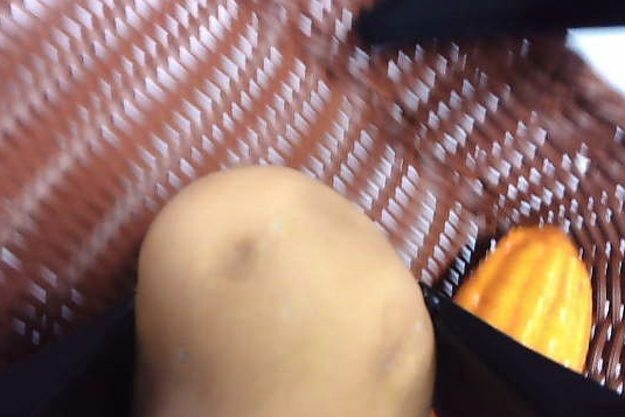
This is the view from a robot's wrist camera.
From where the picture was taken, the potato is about 3 inches away.
